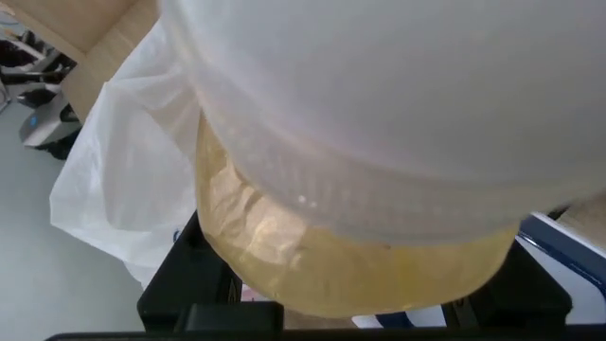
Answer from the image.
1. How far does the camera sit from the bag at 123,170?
Seen from the camera, the bag at 123,170 lies at a depth of 23.3 cm.
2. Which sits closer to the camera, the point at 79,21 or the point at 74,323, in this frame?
Between the point at 79,21 and the point at 74,323, the one closer to the camera is the point at 79,21.
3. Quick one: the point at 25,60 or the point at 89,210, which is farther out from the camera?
Comparing how far the point at 89,210 and the point at 25,60 are from the camera, the farther is the point at 25,60.
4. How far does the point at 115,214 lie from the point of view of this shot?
The photo places the point at 115,214 at a depth of 22.9 cm.
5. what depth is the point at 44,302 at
Looking through the camera, the point at 44,302 is about 134.5 cm away.
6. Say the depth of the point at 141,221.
The camera's distance to the point at 141,221 comes out to 23.9 cm.
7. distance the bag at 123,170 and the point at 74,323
Measured in 3D, the distance from the bag at 123,170 to the point at 74,323 is 144.6 cm.
